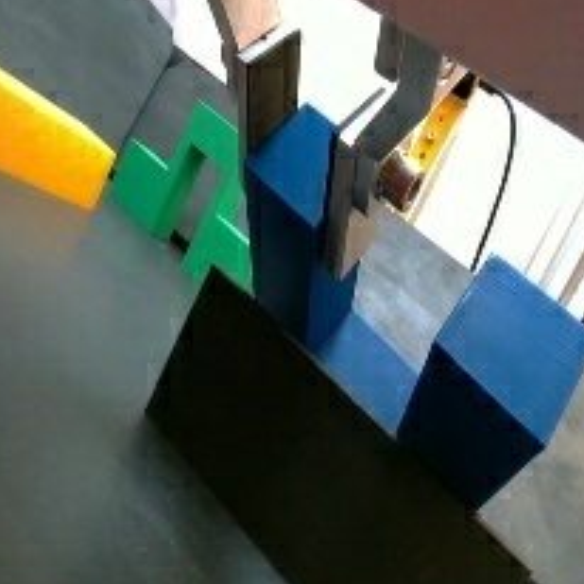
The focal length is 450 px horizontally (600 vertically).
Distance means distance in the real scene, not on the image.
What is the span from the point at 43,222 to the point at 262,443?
169 millimetres

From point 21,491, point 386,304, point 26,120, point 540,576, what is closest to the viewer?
point 21,491

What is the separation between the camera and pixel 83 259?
0.774 ft

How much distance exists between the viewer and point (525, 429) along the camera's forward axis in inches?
4.12

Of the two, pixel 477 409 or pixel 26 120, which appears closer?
pixel 477 409

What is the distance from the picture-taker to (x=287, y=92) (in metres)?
0.141

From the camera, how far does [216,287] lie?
15.4cm

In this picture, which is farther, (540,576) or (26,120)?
(540,576)

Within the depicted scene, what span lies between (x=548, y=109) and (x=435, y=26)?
0.060 feet

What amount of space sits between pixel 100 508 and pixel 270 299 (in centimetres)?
8.3

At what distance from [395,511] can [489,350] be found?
0.149ft

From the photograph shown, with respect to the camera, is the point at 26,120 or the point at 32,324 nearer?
the point at 32,324

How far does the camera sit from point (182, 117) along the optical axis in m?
0.537

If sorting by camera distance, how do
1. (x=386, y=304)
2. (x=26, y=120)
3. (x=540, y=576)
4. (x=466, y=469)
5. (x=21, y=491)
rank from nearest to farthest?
(x=21, y=491) < (x=466, y=469) < (x=26, y=120) < (x=540, y=576) < (x=386, y=304)

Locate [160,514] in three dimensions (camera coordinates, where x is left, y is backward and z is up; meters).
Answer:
(0.037, -0.123, -0.047)

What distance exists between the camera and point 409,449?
142 mm

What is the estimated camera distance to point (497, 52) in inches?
2.46

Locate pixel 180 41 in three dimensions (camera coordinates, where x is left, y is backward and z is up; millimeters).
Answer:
(169, -664, 284)

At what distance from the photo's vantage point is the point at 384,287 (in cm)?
43.8

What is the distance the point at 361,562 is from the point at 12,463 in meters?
0.097

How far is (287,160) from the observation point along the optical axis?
139mm

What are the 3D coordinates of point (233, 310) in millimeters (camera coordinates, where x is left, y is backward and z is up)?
(20, -151, -5)

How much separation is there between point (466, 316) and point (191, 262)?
293mm
